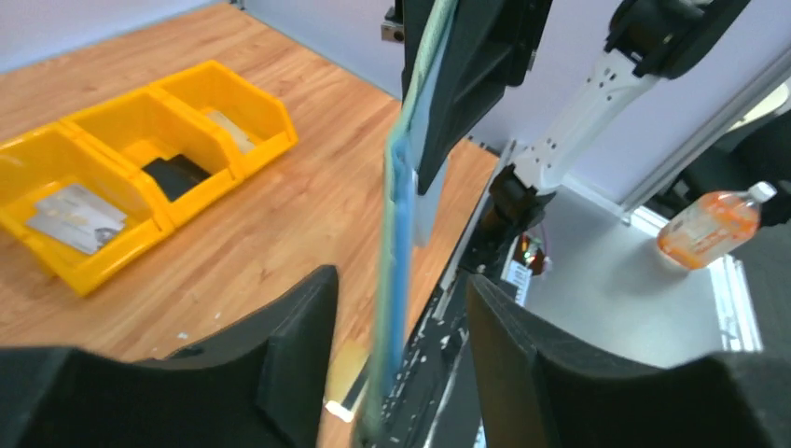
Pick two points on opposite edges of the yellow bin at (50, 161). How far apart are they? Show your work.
Real size: about 12.3 cm
Opposite edges: (29, 247), (111, 161)
Size in the image = sqrt((111 - 29)^2 + (247 - 161)^2) = 119 px
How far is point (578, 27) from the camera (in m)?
0.715
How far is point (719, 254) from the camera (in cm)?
76.0
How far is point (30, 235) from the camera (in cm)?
38.6
